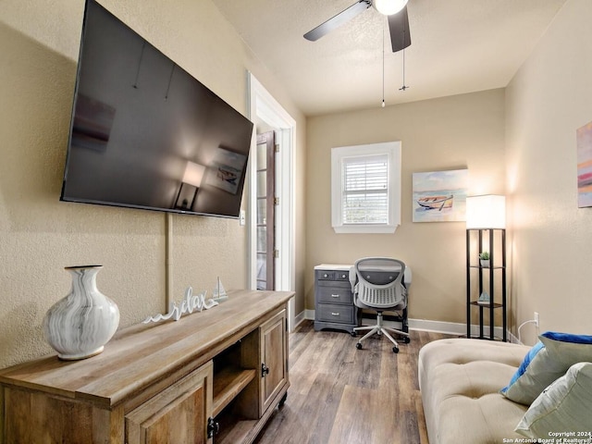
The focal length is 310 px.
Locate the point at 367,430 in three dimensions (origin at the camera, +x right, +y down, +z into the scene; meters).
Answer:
(0.42, 1.22, 1.80)

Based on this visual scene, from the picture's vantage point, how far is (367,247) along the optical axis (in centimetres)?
386

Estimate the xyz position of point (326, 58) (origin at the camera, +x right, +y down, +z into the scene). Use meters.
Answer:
(0.28, -1.49, 2.80)

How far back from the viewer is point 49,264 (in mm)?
1125

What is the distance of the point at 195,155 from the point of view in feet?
5.64

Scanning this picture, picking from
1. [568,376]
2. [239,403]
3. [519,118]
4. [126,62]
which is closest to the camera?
[568,376]

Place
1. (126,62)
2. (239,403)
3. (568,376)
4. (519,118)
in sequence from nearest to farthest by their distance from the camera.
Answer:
(568,376), (126,62), (239,403), (519,118)

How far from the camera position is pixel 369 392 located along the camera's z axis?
2223 mm

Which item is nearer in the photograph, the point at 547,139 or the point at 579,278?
the point at 579,278

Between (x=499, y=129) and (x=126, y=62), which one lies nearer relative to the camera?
(x=126, y=62)

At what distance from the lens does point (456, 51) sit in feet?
8.84

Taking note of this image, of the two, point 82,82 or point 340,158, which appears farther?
point 340,158

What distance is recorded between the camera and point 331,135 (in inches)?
161

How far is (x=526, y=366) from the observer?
1243mm

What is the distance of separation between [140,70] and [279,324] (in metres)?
1.57

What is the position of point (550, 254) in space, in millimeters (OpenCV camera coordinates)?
(1957, 252, 2361)

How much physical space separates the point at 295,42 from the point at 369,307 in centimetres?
255

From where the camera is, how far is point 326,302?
3.60m

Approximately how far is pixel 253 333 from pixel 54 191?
45.3 inches

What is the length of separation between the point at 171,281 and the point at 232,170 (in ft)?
2.73

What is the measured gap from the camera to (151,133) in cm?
141

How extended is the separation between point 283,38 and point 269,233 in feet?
6.52

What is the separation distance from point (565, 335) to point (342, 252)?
291 centimetres
